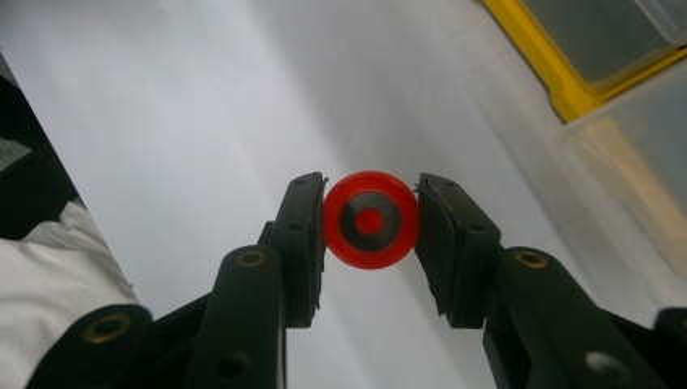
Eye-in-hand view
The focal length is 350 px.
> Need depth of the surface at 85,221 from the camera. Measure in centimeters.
34.8 centimeters.
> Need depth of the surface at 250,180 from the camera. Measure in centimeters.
24.0 centimeters.
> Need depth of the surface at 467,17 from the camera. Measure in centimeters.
25.3 centimeters.
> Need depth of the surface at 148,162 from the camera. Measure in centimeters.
24.2 centimeters.
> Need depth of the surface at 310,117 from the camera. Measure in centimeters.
24.5 centimeters.
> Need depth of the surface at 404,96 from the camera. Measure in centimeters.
24.7 centimeters.
